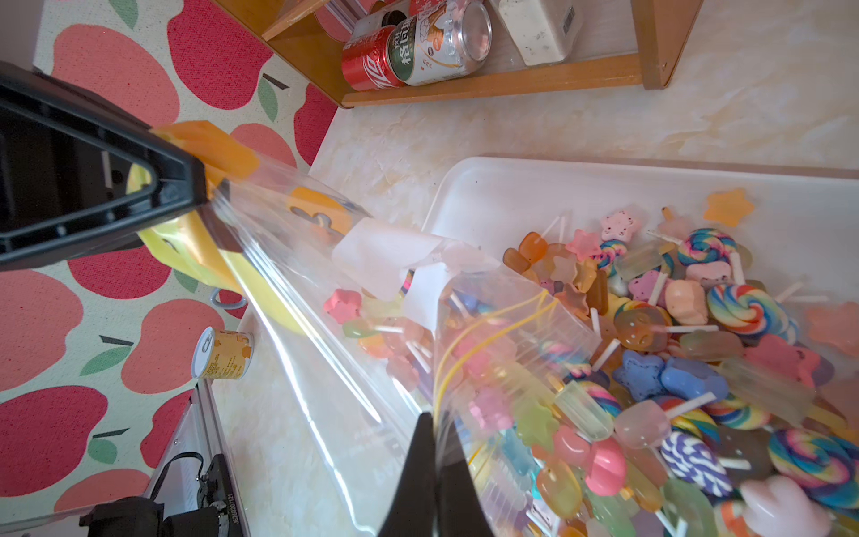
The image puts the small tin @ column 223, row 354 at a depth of 47 centimetres.
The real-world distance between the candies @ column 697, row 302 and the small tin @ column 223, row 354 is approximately 58 centimetres.
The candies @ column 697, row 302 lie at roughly 15 centimetres from the camera.
